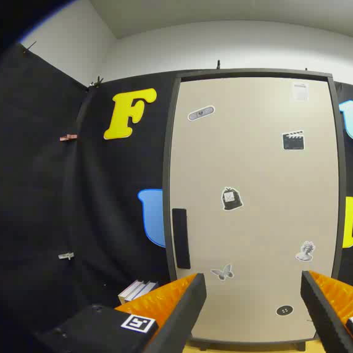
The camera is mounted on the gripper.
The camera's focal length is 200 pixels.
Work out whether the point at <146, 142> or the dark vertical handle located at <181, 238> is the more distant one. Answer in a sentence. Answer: Checking the point at <146, 142> against the dark vertical handle located at <181, 238>, the farther from the camera turns out to be the point at <146, 142>.
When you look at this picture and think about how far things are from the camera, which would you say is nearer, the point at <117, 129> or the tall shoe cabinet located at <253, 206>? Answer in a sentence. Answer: Of the point at <117, 129> and the tall shoe cabinet located at <253, 206>, nearest the camera position is the tall shoe cabinet located at <253, 206>.
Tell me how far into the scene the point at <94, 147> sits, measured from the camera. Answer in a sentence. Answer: In this image, the depth of the point at <94, 147> is roughly 106.4 cm.
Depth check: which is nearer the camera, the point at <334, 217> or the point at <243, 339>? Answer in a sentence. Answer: Between the point at <243, 339> and the point at <334, 217>, the nearer to the camera turns out to be the point at <334, 217>.
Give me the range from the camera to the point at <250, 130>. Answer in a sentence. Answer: The depth of the point at <250, 130> is 38.0 cm.
